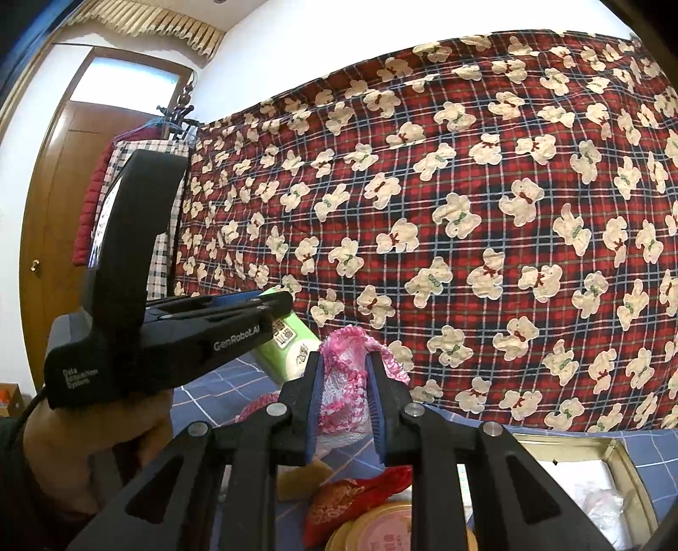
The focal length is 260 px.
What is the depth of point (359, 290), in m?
0.46
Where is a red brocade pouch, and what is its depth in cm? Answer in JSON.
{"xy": [343, 504], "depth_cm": 16.1}
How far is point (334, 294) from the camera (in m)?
0.49
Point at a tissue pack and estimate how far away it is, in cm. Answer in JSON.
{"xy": [288, 343], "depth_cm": 19.0}
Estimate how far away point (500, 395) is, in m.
0.35
